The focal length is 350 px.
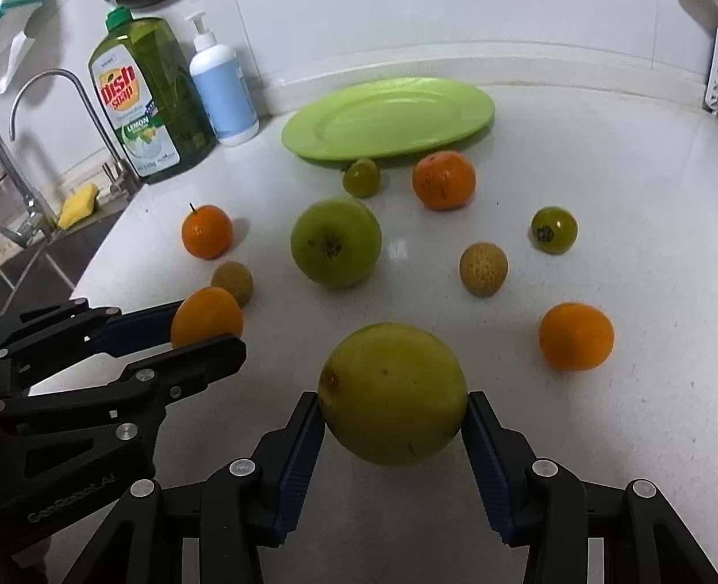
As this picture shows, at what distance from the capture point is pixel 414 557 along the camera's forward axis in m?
0.11

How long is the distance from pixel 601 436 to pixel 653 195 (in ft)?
0.71

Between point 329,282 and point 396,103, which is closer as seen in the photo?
point 329,282

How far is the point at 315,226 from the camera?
0.590ft

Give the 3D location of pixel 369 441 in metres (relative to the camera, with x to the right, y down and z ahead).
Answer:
(0.002, 0.043, 0.096)

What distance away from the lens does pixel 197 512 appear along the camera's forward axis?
0.06 m

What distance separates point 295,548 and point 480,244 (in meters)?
0.17

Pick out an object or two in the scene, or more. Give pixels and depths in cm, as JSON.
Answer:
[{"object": "large yellow-green fruit", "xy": [394, 392], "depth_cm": 9.3}]

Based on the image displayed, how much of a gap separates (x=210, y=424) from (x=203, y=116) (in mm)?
390

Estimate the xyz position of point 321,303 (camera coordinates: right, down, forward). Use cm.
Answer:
(-2.2, 0.7, 20.3)

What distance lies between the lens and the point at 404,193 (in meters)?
0.26

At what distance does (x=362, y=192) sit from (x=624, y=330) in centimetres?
19.7

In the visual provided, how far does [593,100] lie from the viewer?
0.34 metres

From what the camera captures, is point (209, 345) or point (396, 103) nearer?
point (209, 345)

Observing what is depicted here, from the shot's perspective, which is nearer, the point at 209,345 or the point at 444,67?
the point at 209,345

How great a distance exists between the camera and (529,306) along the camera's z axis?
171 millimetres

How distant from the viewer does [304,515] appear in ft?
0.42

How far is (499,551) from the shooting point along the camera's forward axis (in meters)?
0.10
